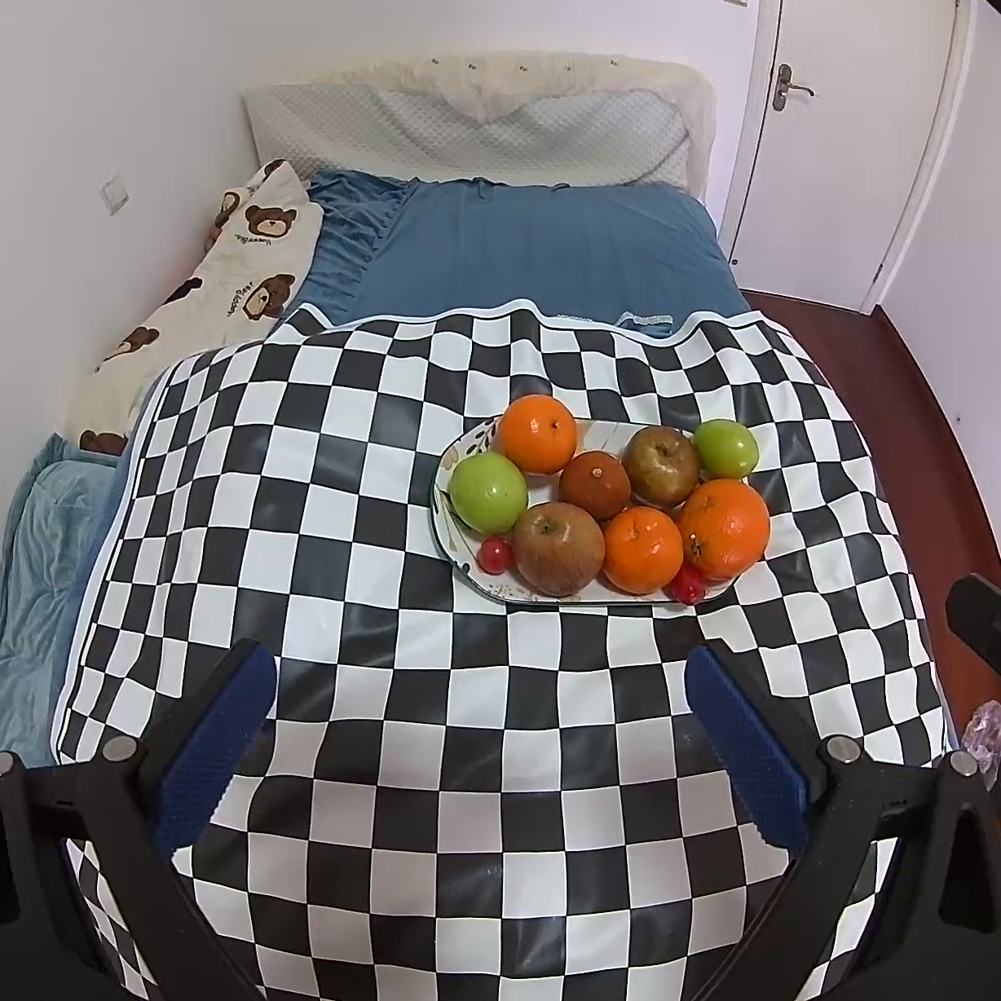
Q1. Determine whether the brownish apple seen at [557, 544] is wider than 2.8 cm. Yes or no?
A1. yes

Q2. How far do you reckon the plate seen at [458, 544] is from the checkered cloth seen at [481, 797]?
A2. around 18.3 cm

